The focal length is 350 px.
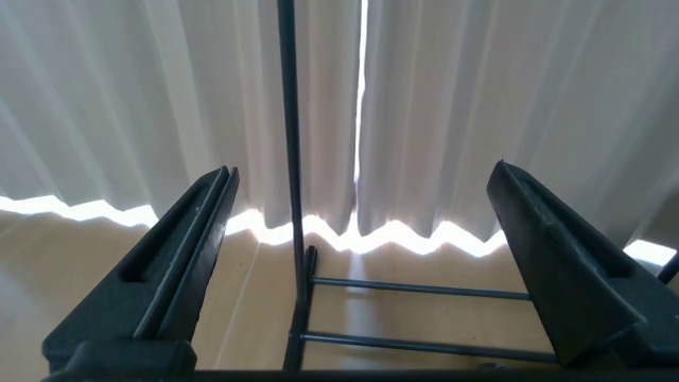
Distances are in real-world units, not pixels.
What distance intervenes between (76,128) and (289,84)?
0.725m

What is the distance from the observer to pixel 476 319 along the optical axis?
29.51 inches

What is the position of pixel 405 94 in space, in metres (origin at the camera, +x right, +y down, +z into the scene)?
(0.150, -0.209, 0.744)

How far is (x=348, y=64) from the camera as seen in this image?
0.701 metres

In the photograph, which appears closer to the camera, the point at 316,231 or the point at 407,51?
the point at 407,51

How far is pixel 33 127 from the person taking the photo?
90.3 cm

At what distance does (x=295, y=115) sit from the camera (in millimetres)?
517

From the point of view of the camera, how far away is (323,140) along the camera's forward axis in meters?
0.835

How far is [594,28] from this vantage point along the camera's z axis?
639 mm

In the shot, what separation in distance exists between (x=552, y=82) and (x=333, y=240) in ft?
2.024

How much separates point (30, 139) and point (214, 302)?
27.93 inches

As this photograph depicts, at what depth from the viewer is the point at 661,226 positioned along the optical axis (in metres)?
0.858

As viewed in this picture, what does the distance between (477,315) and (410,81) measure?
53.5 centimetres

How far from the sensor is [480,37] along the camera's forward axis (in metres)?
0.656

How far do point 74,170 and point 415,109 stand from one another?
0.958 metres

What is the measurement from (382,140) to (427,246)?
326 mm

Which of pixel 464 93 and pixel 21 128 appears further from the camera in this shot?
pixel 21 128

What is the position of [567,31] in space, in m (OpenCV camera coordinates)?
(0.425, -0.296, 0.626)

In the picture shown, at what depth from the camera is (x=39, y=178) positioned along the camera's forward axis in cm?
101.3

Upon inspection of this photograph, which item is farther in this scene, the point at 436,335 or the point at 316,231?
the point at 316,231

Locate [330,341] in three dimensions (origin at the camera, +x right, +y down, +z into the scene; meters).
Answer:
(-0.013, 0.311, 0.710)
